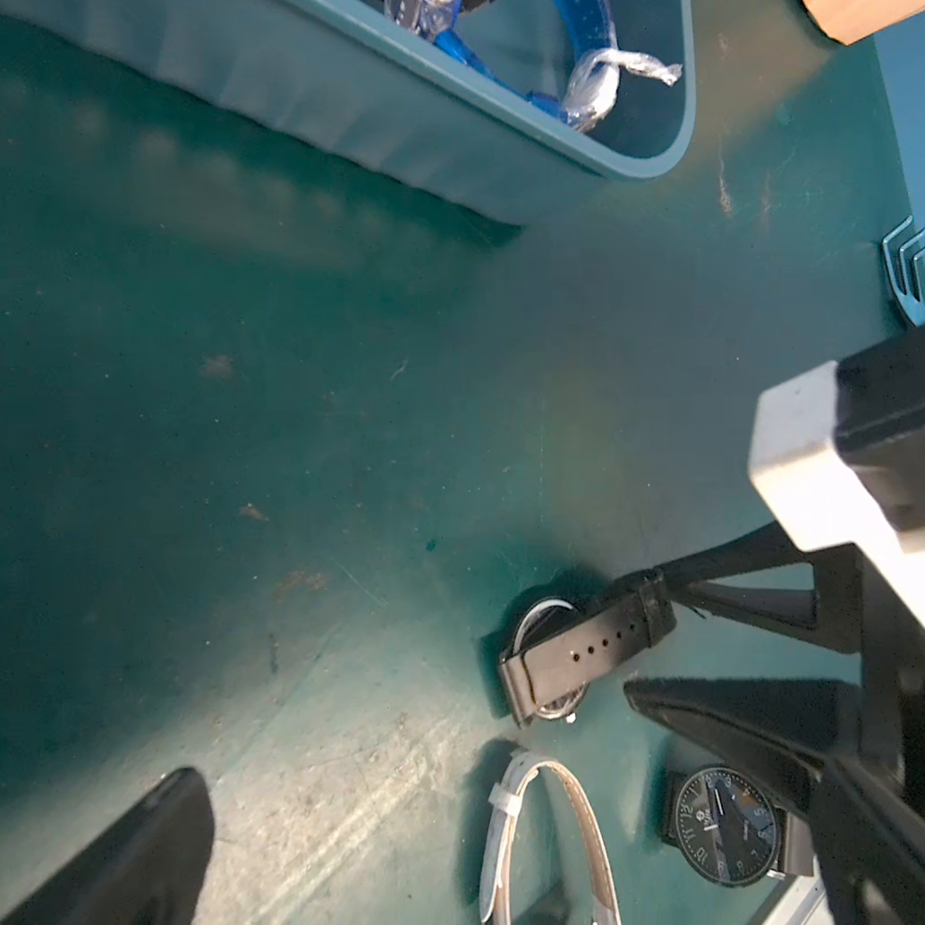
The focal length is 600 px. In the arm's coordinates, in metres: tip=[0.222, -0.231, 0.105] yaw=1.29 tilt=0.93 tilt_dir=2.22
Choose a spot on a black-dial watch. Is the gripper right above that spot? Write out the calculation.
Black-dial watch: at (741, 841)
Going straight down, the gripper lands at: (302, 680)
Gap right in the picture ≈ 0.165 m
Gap up in the picture ≈ -0.068 m
Picture right, in the arm's axes = (cos(yaw), sin(yaw)) = (cos(1.29), sin(1.29)) = (0.277, 0.961)
Picture up, in the arm's axes = (-sin(yaw), cos(yaw)) = (-0.961, 0.277)
Move = gap right · picture right + gap up · picture up = 0.165 · (0.277, 0.961) + (-0.068) · (-0.961, 0.277) = (0.111, 0.140) m
Target = tip + move = (0.222, -0.231) + (0.111, 0.140) = (0.333, -0.091) m
Distance to move = √(0.111² + 0.140²) = 0.179 m
Lined up (within 0.02 m)? 0.179 ≥ 0.02, so no
